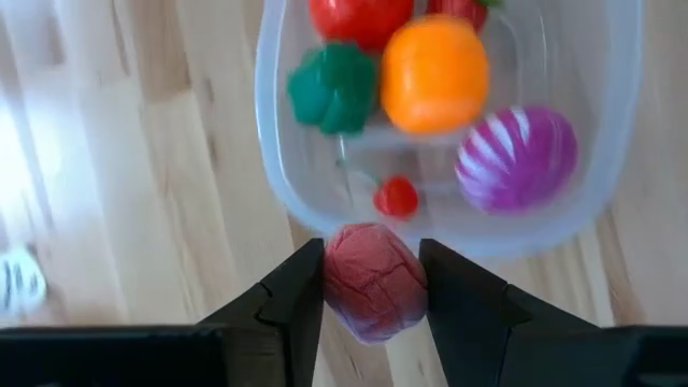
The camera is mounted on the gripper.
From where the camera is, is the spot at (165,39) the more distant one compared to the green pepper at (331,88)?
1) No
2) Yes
2) Yes
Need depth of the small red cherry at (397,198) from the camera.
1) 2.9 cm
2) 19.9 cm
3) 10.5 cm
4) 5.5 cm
2) 19.9 cm
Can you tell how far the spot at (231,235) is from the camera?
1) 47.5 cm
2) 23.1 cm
2) 23.1 cm
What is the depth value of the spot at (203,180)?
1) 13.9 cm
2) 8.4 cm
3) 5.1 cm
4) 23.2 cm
4) 23.2 cm
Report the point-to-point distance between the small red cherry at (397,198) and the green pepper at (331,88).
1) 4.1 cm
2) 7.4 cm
2) 7.4 cm
